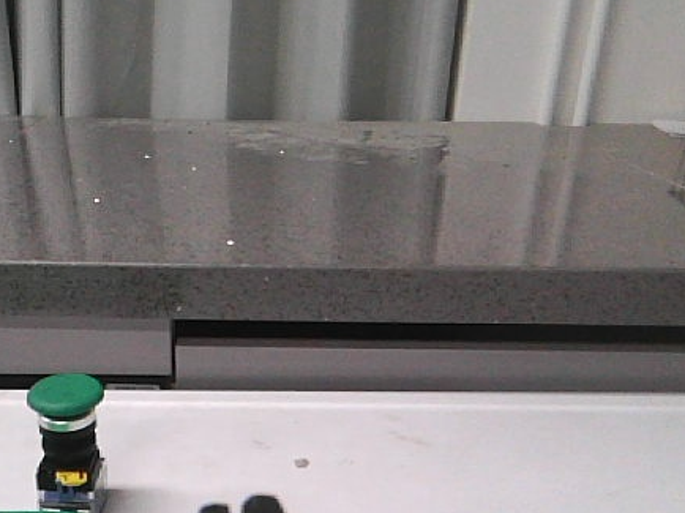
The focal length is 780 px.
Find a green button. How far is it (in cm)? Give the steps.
Pixel: (67, 395)
Endpoints: (27, 396), (101, 396)
Size in pixels = 101 - 27 = 74 px
True size ≈ 3.7 cm
Distance = focal length × true size / size in pixels = 780 × 3.7 / 74 = 39.0 cm
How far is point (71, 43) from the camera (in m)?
1.037
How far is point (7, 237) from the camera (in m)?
0.567
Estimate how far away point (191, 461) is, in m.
0.481
